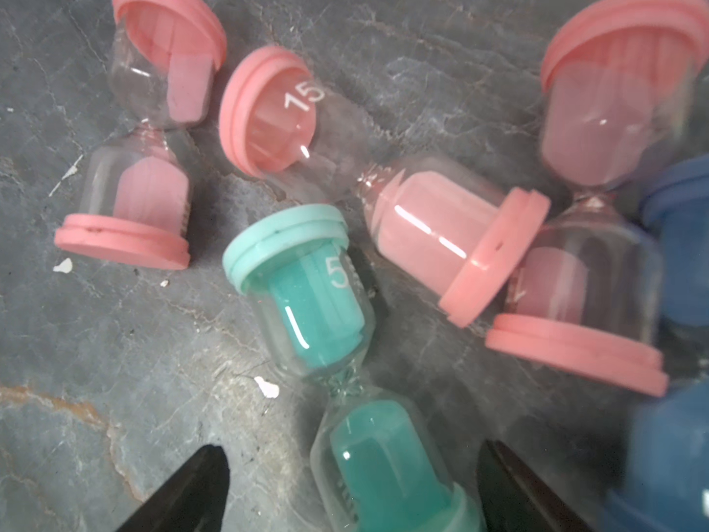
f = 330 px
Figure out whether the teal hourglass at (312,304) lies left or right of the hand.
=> left
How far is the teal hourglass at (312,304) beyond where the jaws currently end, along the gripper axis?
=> 0.023 metres
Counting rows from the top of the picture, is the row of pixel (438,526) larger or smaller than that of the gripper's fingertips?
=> larger
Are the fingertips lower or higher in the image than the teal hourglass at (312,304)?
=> lower
